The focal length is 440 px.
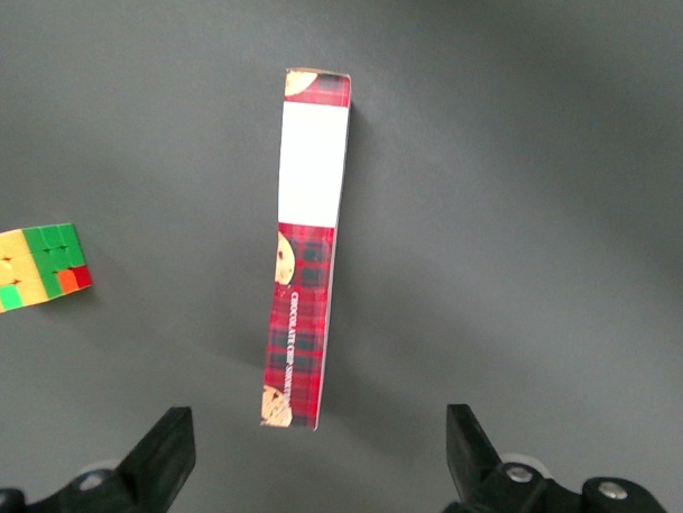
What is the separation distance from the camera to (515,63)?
0.33 m

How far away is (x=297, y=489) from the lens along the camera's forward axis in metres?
0.41

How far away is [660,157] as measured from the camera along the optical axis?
1.100 ft

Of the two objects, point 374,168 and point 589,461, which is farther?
point 589,461

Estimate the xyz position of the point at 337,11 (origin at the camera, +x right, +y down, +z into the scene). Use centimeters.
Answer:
(-0.3, -18.5, 33.2)

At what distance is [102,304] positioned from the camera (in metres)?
0.39

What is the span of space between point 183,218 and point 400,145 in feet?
0.62

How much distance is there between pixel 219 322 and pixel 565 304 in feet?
0.97

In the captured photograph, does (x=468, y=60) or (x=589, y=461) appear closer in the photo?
(x=468, y=60)

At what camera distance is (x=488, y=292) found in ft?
1.19

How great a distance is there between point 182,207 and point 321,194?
6.05 inches

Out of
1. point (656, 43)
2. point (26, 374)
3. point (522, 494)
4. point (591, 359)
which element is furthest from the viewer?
point (26, 374)

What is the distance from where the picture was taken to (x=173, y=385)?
15.58 inches

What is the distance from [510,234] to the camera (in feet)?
1.16

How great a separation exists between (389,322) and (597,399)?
0.20 m

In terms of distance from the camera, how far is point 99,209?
37.1cm

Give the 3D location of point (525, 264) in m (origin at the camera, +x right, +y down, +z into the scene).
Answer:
(0.152, 0.007, 0.356)
